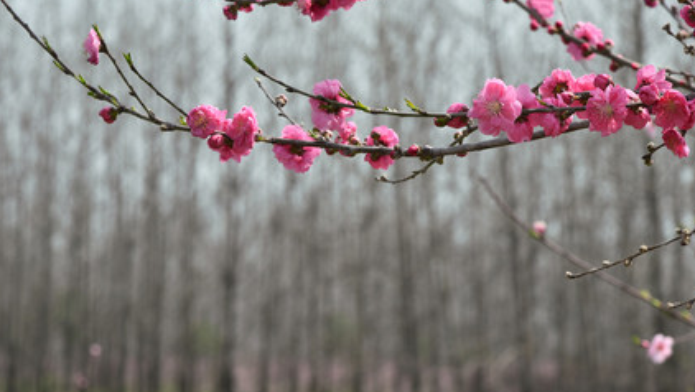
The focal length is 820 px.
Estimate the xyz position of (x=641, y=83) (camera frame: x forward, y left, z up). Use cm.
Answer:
(174, -64, 25)

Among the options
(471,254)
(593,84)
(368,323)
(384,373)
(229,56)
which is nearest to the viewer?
(593,84)

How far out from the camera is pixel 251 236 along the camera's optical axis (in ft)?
65.1

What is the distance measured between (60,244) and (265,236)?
25.7 ft

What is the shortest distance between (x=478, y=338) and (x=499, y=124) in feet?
51.3

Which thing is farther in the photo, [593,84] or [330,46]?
[330,46]

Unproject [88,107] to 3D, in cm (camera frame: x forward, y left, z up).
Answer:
(1660, 516, 176)

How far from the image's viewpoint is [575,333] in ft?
73.9

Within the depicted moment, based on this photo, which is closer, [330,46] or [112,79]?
[330,46]

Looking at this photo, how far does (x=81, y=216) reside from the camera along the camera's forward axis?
54.8ft

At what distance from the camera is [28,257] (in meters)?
21.7

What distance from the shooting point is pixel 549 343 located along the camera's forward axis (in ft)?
86.1

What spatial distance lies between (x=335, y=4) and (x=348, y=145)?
501 mm

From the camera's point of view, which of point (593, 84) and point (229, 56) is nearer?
point (593, 84)

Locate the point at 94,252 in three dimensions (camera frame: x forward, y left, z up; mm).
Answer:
(22542, 6839, -1541)

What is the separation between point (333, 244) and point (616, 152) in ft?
19.6

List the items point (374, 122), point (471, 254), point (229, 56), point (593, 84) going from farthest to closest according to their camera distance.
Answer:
point (471, 254) > point (374, 122) > point (229, 56) > point (593, 84)

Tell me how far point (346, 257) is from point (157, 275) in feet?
12.6

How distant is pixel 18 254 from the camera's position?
1733 centimetres

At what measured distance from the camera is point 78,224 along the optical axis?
16.7 metres

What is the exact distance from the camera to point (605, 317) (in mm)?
24297

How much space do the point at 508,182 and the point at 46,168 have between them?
1064cm

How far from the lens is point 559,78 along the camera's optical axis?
6.11ft
